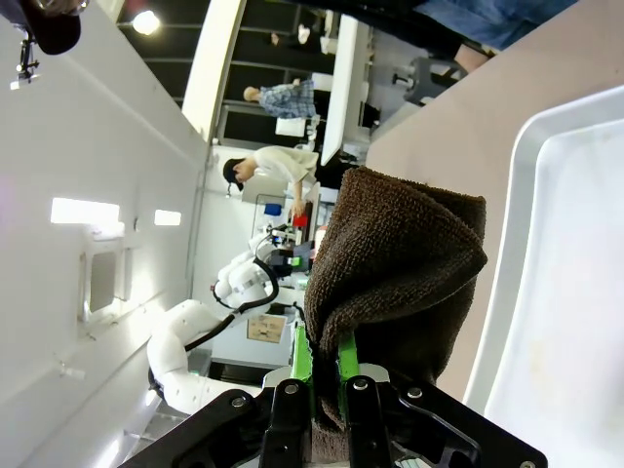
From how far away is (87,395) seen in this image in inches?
91.96

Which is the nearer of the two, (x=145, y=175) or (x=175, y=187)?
(x=145, y=175)

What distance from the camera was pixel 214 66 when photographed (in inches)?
176.18

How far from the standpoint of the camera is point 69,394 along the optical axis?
2074mm

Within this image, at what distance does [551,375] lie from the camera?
25.0 centimetres

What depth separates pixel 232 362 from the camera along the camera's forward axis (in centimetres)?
500.1

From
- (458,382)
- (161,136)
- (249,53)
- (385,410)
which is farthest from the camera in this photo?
(249,53)

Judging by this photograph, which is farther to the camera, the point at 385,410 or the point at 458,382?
the point at 458,382

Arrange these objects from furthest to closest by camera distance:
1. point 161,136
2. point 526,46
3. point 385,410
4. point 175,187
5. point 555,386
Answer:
point 175,187, point 161,136, point 526,46, point 555,386, point 385,410

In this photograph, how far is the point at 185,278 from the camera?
4962 millimetres

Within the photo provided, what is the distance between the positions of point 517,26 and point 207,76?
191.57 inches

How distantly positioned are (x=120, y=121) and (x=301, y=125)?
254.6 centimetres

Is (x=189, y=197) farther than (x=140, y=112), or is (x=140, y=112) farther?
(x=189, y=197)

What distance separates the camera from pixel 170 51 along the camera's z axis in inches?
168.95

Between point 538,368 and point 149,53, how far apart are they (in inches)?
215.71

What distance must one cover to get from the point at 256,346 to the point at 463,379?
15.993ft

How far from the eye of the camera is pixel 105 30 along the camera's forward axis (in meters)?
1.991

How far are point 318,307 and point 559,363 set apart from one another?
0.252m

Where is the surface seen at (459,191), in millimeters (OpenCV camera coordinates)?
(213, -71, 483)

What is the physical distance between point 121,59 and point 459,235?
10.219 feet

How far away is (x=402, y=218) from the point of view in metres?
0.129

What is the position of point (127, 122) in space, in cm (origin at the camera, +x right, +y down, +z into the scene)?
(-162.3, -103.7, 271.7)

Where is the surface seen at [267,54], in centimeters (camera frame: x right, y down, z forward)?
(-66.4, -275.8, 475.5)
